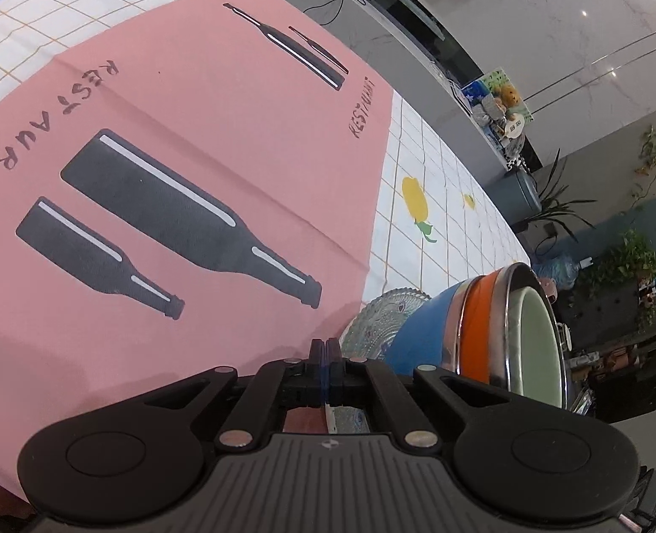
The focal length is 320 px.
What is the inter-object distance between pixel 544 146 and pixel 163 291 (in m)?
2.033

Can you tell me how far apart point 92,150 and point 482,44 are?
66.34 inches

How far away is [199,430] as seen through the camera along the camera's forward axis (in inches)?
2.56

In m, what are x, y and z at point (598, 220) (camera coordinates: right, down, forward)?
(1.973, -0.348, 1.659)

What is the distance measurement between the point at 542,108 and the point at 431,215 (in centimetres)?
162.8

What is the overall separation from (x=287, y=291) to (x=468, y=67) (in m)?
1.688

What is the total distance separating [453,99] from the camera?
1.217 m

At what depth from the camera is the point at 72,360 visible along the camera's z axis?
0.324 feet

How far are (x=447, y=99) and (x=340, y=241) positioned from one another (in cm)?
135.0

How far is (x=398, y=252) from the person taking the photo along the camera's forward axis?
10.93 inches

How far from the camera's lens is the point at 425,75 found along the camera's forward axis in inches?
45.67

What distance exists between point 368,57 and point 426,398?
1.433 metres

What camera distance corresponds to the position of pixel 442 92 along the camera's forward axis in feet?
3.962

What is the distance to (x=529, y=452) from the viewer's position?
0.047m

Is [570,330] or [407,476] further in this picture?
[570,330]

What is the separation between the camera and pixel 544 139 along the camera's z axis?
55.82 inches

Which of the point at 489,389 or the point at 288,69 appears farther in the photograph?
the point at 288,69

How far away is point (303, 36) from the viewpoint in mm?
320

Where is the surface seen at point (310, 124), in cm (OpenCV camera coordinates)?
(-1.6, -12.5, 25.9)

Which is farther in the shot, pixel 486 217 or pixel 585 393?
pixel 486 217

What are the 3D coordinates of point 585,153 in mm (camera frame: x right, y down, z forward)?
(1569, -699, 1358)

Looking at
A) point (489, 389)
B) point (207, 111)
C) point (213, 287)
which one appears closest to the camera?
point (489, 389)

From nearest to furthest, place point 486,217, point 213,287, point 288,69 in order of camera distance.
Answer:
point 213,287 < point 288,69 < point 486,217
